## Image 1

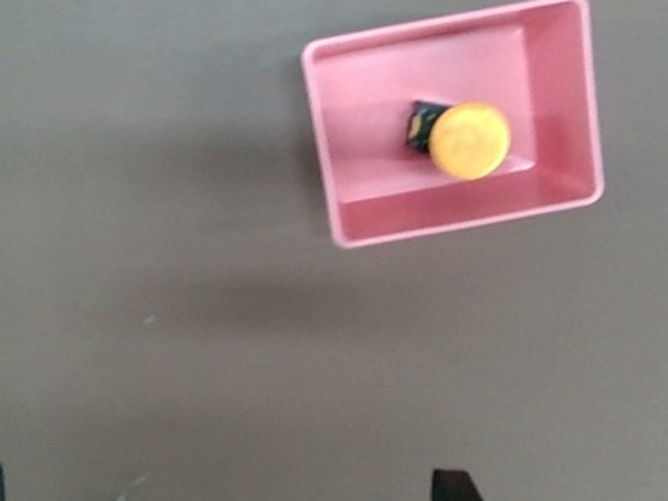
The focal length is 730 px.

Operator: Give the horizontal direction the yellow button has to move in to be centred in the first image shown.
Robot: Left.
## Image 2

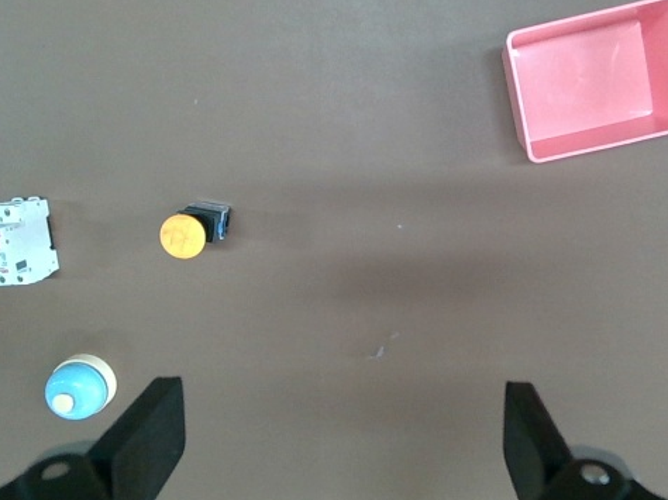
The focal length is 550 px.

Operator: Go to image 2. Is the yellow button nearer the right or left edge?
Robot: Left.
